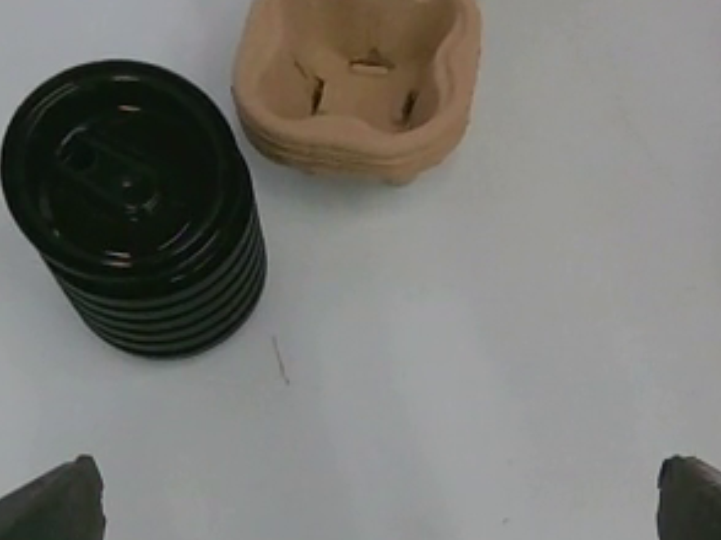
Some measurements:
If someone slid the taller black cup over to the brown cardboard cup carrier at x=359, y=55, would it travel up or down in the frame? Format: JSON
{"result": "up"}
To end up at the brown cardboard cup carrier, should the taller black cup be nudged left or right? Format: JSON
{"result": "right"}
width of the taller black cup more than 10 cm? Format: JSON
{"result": false}
